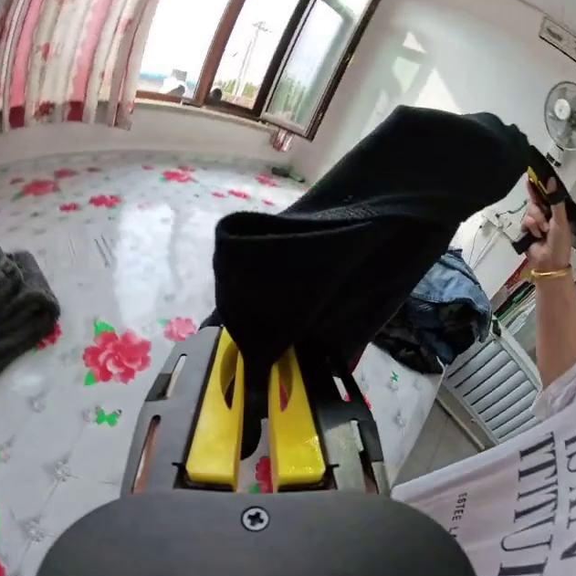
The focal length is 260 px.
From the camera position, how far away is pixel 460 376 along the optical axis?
265.6 centimetres

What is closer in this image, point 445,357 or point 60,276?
point 60,276

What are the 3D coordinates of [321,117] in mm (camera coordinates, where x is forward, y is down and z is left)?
(2753, -2065, -442)

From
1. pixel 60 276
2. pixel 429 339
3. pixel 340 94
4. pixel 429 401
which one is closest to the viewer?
pixel 60 276

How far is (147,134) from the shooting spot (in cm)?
211.5

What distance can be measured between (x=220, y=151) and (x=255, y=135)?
510 millimetres

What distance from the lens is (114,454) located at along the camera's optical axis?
0.472m

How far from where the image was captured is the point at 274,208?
2275 mm

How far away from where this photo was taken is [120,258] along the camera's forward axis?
1.046 metres

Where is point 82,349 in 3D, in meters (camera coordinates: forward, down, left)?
(0.651, 0.183, 0.671)

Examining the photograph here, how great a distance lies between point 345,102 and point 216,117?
63.75 inches

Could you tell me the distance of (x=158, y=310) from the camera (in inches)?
35.88

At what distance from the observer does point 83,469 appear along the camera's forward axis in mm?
399

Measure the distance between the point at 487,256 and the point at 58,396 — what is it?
11.514 feet

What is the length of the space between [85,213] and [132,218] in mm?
314

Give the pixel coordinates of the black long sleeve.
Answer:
(359, 239)

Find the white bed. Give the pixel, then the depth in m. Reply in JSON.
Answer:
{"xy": [121, 230], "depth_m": 1.217}

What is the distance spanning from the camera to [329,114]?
2994mm
